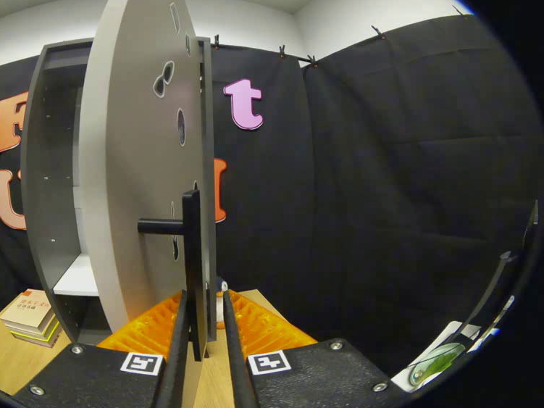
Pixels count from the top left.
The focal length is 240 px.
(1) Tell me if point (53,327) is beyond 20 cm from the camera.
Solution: yes
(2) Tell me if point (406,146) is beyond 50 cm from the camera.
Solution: yes
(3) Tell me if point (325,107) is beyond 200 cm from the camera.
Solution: no
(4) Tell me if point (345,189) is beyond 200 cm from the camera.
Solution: no
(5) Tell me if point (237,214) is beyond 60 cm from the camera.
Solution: yes
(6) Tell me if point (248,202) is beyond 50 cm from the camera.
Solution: yes
